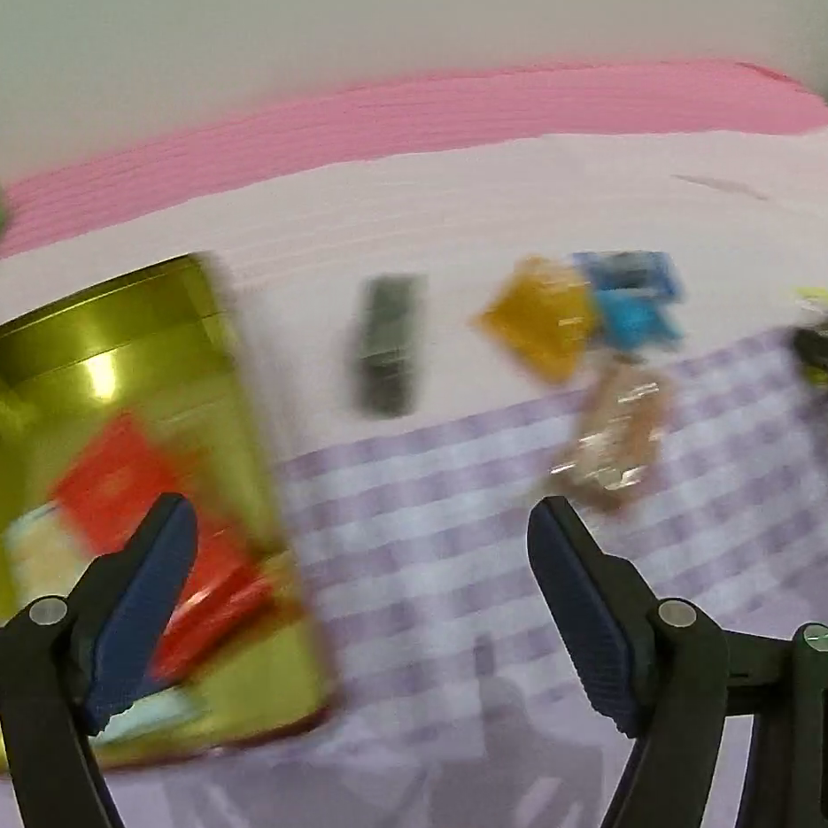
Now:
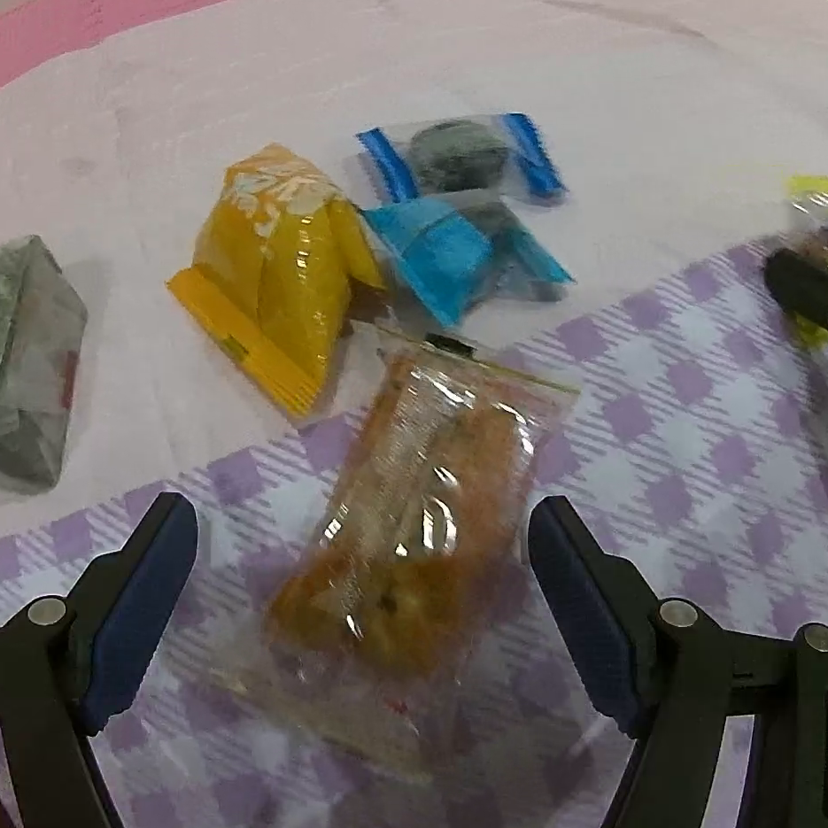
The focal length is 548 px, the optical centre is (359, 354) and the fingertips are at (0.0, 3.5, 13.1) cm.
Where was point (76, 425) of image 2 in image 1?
[422, 382]
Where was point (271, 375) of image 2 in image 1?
[544, 366]
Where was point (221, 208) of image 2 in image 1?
[518, 279]
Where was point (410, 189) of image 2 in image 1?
[602, 285]
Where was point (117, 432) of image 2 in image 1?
[450, 388]
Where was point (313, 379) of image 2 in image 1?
[567, 370]
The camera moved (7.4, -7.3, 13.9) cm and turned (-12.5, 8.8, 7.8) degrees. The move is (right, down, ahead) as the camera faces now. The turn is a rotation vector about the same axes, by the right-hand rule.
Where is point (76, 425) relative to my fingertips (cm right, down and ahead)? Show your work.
Match in image 1: (422, 382)
Lens distortion: too large to triangulate
Depth by eye ≈ 15.3 cm
Right of the camera ≈ -8.8 cm
Down from the camera ≈ 2.2 cm
Offset = (right, down, depth) - fingertips = (-8.8, 2.2, 15.3) - (0.0, 3.5, 13.1) = (-8.8, -1.3, 2.2) cm
Would the fingertips close on that exact spot? no
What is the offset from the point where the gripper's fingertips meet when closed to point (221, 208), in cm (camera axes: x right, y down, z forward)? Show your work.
Match in image 1: (518, 279)
Lens distortion: too large to triangulate
Depth by eye ≈ 14.4 cm
Right of the camera ≈ -3.8 cm
Down from the camera ≈ -4.0 cm
Offset = (right, down, depth) - fingertips = (-3.8, -4.0, 14.4) - (0.0, 3.5, 13.1) = (-3.8, -7.5, 1.3) cm
Would the fingertips close on that exact spot? no
